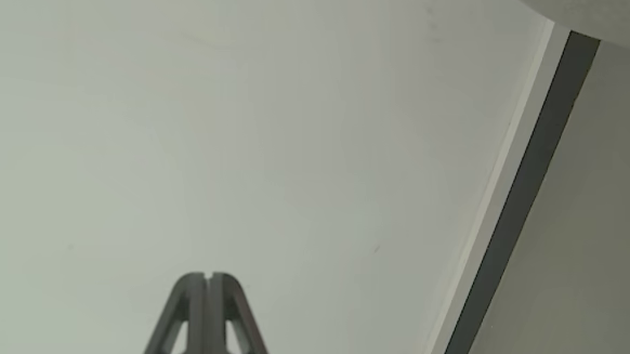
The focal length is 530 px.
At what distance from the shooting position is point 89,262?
2.130 ft

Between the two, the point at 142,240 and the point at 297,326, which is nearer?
the point at 142,240

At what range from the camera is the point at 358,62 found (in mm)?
641

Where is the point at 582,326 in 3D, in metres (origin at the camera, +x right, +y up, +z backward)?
(0.311, -0.178, -0.670)

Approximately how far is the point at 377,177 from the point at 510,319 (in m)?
0.295

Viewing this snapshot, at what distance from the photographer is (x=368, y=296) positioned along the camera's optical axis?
77.4 centimetres

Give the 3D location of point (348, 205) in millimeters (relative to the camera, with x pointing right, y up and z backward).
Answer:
(39, -36, -709)

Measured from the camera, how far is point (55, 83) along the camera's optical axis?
562 millimetres

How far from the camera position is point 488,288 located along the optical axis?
2.665 ft

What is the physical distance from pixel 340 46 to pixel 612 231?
367 millimetres

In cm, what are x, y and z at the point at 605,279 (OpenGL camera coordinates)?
(32.2, -11.8, -65.1)

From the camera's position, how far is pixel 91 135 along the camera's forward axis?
0.592 m

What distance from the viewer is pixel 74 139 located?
0.589 metres

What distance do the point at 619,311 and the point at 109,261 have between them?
23.52 inches

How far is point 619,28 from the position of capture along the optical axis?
1.018 ft

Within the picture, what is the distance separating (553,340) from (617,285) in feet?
0.374

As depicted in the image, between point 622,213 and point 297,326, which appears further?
point 297,326

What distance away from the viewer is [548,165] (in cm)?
76.0

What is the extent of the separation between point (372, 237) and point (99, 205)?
1.187ft

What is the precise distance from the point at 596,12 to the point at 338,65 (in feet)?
1.149
